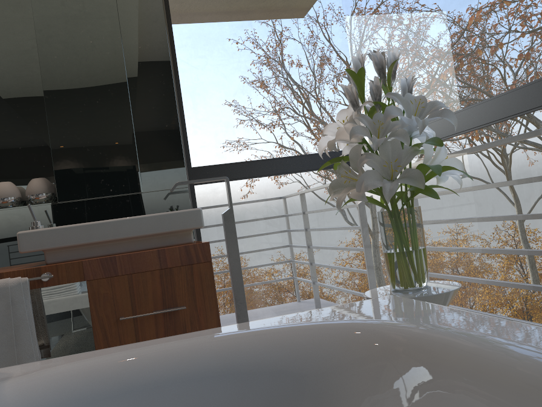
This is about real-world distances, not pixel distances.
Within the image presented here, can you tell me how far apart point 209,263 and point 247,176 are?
698 mm

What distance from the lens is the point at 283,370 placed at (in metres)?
1.20

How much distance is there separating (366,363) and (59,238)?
149 centimetres

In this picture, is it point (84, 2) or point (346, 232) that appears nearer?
point (84, 2)

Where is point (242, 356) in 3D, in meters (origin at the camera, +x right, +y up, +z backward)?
(-0.06, -0.35, -1.23)

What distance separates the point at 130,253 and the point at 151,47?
3.69 ft

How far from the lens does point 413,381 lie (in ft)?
3.36

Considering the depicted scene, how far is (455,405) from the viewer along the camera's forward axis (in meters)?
0.91

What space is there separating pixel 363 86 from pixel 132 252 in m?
1.18

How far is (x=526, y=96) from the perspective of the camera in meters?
1.75

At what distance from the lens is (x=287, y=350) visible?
1.22 meters

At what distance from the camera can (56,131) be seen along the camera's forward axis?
2545 mm

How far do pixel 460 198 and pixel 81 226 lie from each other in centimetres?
299

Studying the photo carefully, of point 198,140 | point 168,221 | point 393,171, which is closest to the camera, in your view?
point 393,171

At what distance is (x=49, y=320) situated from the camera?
83.3 inches

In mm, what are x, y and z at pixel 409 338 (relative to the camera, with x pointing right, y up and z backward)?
(279, -273, -1086)

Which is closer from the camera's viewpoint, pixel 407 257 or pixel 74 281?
pixel 407 257

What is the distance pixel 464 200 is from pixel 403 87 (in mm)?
2654

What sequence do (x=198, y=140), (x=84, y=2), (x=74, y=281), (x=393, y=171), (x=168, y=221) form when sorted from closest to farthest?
(x=393, y=171), (x=74, y=281), (x=168, y=221), (x=84, y=2), (x=198, y=140)

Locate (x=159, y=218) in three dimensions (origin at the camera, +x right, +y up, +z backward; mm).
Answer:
(-472, -63, -2261)

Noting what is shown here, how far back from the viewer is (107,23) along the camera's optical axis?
264 cm

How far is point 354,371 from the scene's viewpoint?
3.75 ft

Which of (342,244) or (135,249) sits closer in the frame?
(135,249)
